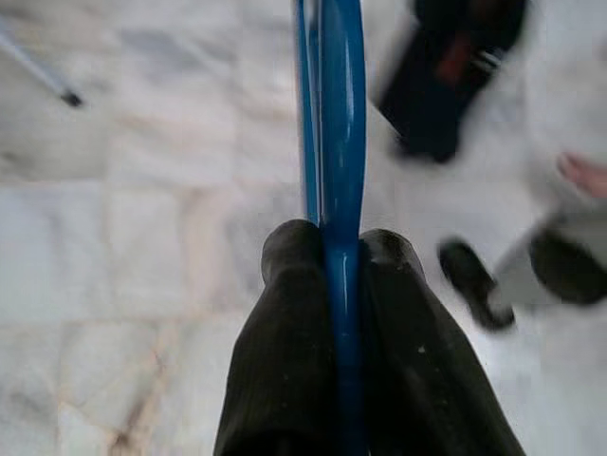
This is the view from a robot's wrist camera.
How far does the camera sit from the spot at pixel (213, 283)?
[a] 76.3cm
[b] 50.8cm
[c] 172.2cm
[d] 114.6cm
a
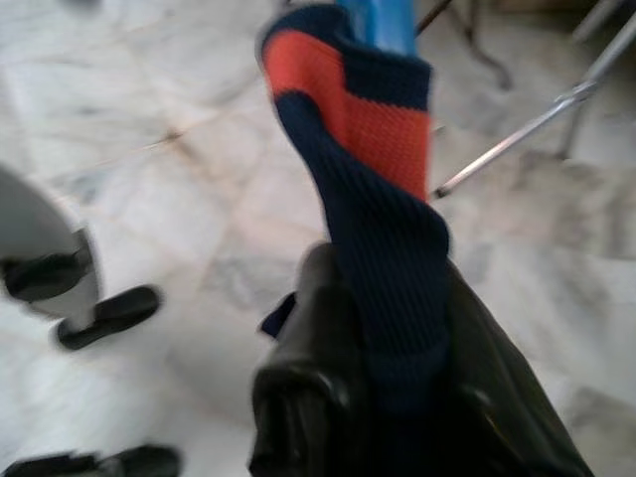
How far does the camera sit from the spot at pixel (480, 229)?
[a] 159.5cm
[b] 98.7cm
b
